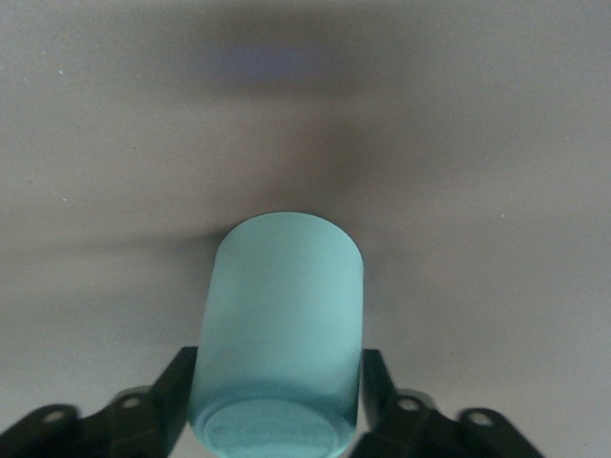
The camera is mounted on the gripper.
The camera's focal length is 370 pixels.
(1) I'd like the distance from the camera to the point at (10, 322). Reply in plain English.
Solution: It's 8.3 inches away.
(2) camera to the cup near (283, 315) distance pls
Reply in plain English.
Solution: 5.0 inches or so.
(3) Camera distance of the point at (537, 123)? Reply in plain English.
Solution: The point at (537, 123) sits about 5.7 inches away.
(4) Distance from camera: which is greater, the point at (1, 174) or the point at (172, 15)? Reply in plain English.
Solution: Farther: the point at (1, 174)
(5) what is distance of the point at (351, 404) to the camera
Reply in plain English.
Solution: Close to 4.8 inches.
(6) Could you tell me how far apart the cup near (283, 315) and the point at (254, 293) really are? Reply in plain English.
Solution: I get 0.6 inches.
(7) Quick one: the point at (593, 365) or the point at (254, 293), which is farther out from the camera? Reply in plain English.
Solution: My answer is the point at (593, 365).
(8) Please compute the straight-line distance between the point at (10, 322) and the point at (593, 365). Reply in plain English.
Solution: About 13.7 inches apart.
